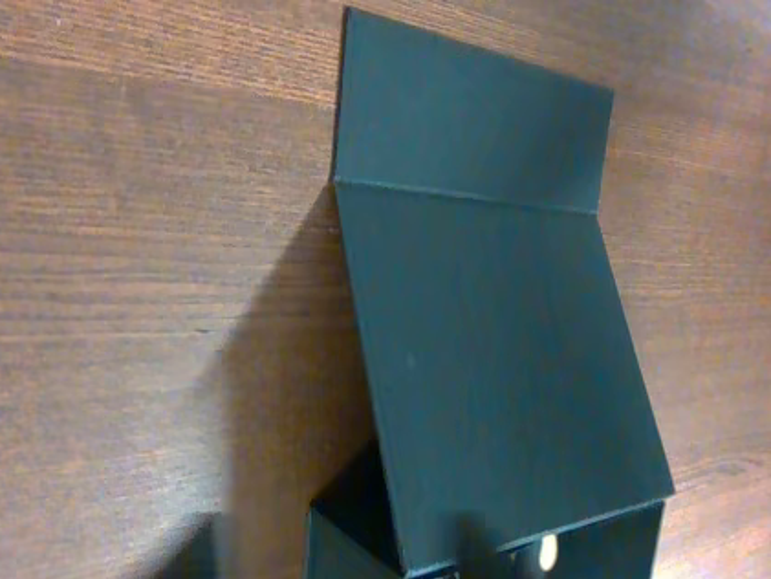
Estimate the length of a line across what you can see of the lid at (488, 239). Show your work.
Actual size ≈ 25.3 cm
Edge pixels: (459, 45), (534, 536)
Apparent size = √((534 - 459)² + (536 - 45)²) = 497 px
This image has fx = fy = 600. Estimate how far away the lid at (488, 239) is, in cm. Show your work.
Distance from the camera = focal length × actual size / apparent size = 600 × 25.3 / 497 = 30.5 cm
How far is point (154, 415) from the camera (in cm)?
26.3
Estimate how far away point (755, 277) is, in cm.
52.3
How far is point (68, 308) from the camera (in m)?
0.237
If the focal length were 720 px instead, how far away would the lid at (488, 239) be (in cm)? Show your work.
Distance from the camera = focal length × actual size / apparent size = 720 × 25.3 / 497 = 36.7 cm
